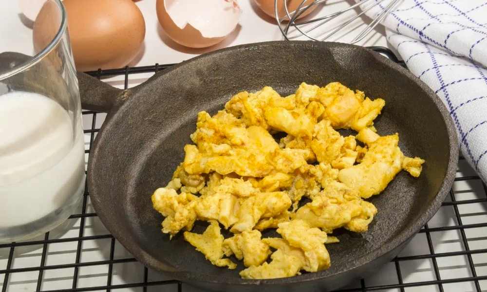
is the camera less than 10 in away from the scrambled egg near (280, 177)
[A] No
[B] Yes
A
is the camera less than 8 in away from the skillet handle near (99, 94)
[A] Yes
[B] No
B
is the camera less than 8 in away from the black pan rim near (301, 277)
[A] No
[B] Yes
A
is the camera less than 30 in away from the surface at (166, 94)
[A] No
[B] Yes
B
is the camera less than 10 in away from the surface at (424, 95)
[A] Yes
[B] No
B
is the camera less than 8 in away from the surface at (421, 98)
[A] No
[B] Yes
A
